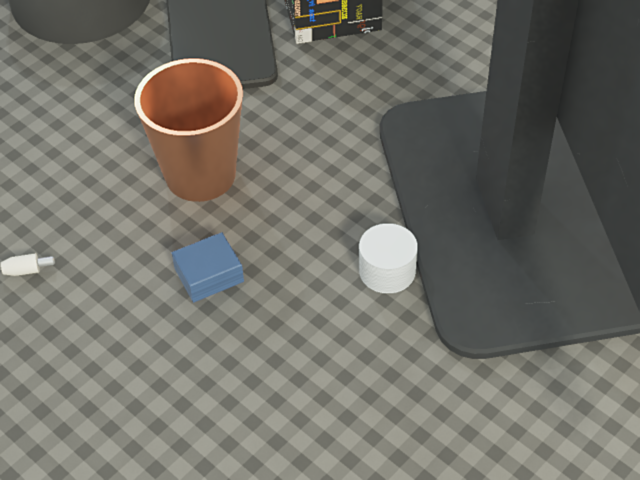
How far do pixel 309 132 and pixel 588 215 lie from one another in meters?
0.206

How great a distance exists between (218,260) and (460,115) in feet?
0.699

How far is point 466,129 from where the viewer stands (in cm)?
84.2

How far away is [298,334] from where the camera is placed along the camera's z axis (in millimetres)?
748

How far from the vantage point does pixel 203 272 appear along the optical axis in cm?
75.7

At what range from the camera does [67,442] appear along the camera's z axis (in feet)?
2.310

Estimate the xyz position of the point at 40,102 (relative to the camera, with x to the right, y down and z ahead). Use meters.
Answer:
(-0.207, -0.102, 0.882)

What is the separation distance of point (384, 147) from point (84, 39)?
0.257m

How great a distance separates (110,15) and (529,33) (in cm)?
38.9

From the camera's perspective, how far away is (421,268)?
0.767 m

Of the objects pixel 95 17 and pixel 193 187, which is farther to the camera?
pixel 95 17

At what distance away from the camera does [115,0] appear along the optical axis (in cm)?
90.5

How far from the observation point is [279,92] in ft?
2.898

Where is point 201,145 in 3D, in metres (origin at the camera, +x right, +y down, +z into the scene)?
(-0.076, -0.060, 0.764)

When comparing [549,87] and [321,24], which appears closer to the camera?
[549,87]

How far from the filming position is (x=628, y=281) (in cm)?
62.2

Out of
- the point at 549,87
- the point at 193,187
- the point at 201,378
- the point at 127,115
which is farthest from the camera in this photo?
the point at 127,115
